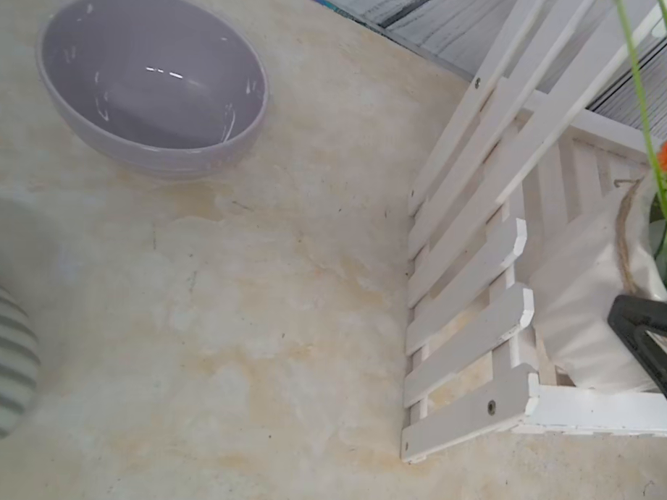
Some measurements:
Depth reading at the point at [365, 85]? In millimeters, please. A rough figure will do. Use a full sentence.
=> The camera sees the point at [365, 85] at a depth of 464 mm.
Given the point at [282, 68] and the point at [382, 401], return the one closer to the camera. Use a full sentence.
=> Comparing the point at [282, 68] and the point at [382, 401], the smaller distance from the camera belongs to the point at [382, 401].
Range to the point at [169, 181]? In millimeters, please. A rough figure will do. Tell me briefly.
=> The scene depth at the point at [169, 181] is 388 mm.
How far back from the lens is the point at [158, 203]? In millimeters, please. A rough figure will do. Use a full sentence.
=> The image puts the point at [158, 203] at a depth of 381 mm.
How far does the camera sit from the point at [115, 108]? In millimeters, please. A rough figure will do. Use a full sentence.
=> From the lens, the point at [115, 108] is about 381 mm away.
What's the distance to the point at [290, 493] from the camera position? In millimeters, please. A rough figure will do. Use a full sentence.
=> The camera sees the point at [290, 493] at a depth of 314 mm.
Distance between the point at [282, 68] and the point at [382, 401] please
In millimeters, please. A rough figure will do. Use a full sentence.
=> The straight-line distance between the point at [282, 68] and the point at [382, 401] is 273 mm.
